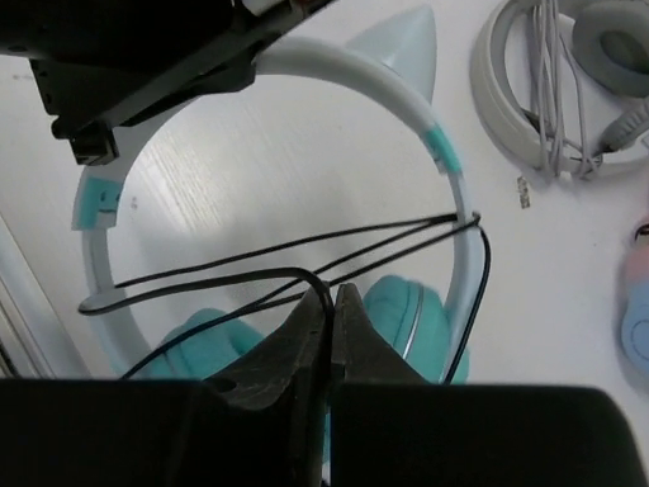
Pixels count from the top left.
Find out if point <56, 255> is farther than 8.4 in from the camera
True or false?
True.
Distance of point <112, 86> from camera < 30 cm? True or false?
True.
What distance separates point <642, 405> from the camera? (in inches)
About 16.9 in.
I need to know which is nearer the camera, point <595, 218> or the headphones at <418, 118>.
The headphones at <418, 118>.
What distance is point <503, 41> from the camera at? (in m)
About 0.448 m.
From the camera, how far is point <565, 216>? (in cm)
About 45.4 cm.
